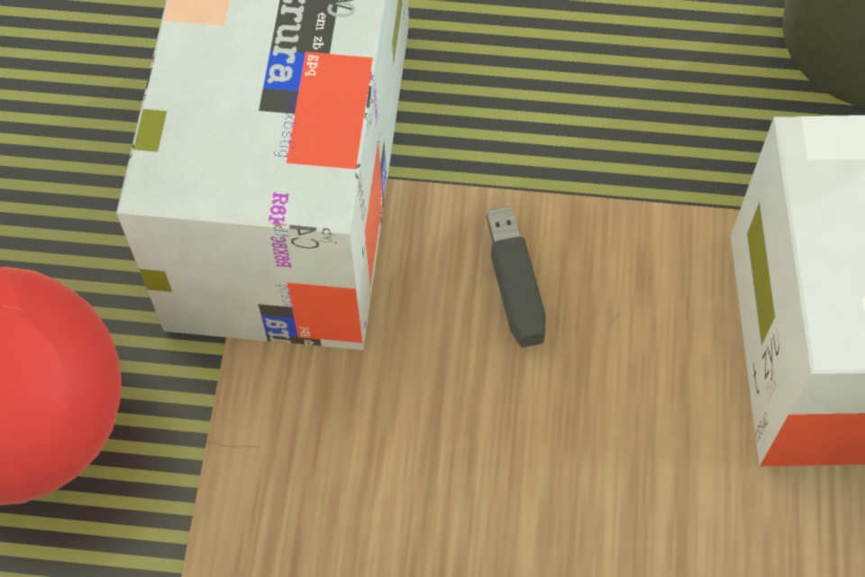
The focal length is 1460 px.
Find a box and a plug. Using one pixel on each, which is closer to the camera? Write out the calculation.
Box: at (265, 166), depth ≈ 38.5 cm
Plug: at (515, 279), depth ≈ 43.9 cm
Compare the depths: 38.5 < 43.9
Answer: box
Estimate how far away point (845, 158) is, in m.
0.391
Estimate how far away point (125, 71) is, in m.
0.489
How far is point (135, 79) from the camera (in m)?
0.487
